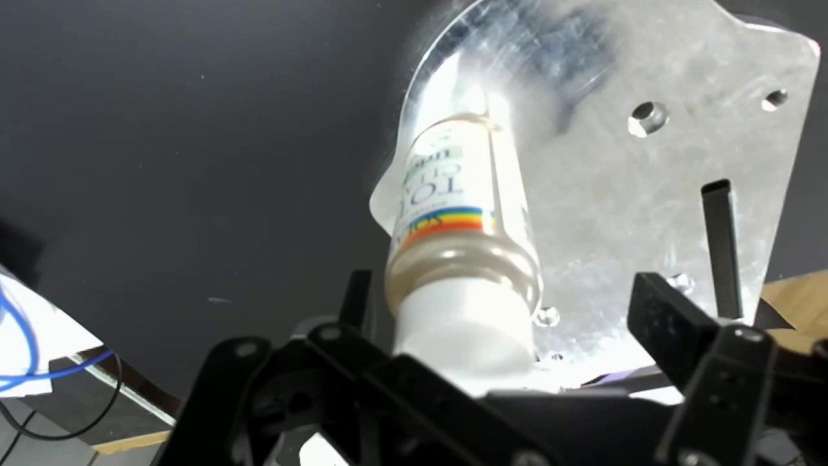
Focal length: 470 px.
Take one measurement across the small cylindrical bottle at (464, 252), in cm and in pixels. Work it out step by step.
Physical span ≈ 4.5 cm
Edges: (391, 244), (537, 261)
Span in pixels = sqrt((537 - 391)^2 + (261 - 244)^2) = 147 px
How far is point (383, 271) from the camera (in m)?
0.29
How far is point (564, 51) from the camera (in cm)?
18.1
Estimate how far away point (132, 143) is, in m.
0.24
